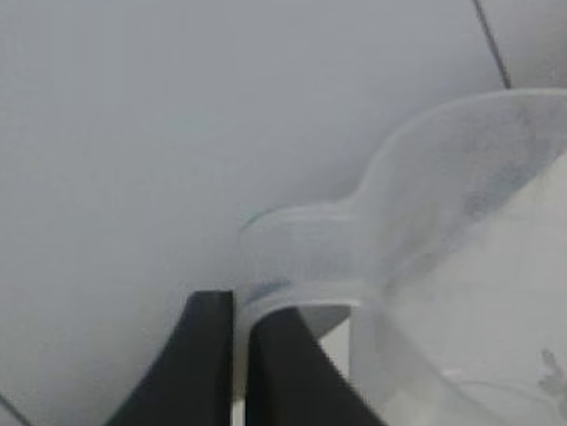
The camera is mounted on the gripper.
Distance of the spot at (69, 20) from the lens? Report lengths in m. Approximately 0.417 m.
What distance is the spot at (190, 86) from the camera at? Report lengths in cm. I'd estimate 46.9 cm.
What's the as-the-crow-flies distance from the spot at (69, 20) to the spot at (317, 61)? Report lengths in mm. Estimated: 158 mm.
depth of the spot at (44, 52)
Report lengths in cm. The depth is 42.0 cm.
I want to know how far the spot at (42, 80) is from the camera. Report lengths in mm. I'd say 428 mm.
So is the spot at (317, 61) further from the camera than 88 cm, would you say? no
